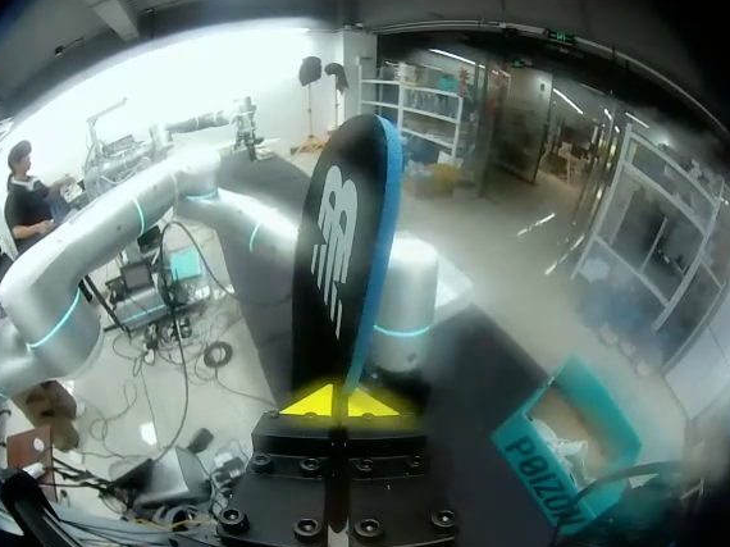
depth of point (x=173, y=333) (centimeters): 152.6
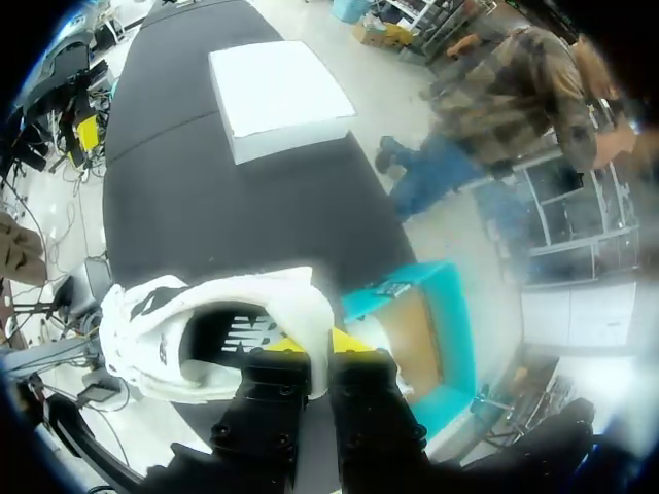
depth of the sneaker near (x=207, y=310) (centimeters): 12.1
